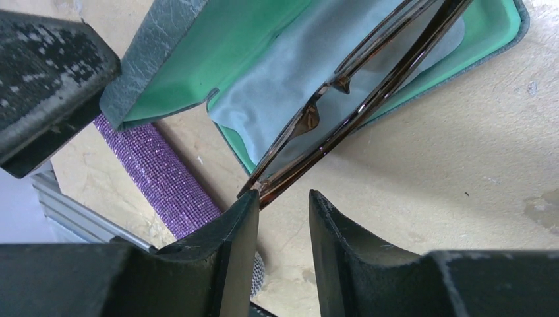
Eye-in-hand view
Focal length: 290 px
What's the z-distance of the spot at <240, 34> from the camera?
A: 5.1 cm
B: 13.5 cm
C: 8.3 cm
D: 3.1 cm
B
The spot at <146, 150> closer than the spot at <318, 29>?
A: No
B: Yes
A
Can you tell if the spot at <207, 126> is more than 10 cm away from the camera?
A: No
B: Yes
B
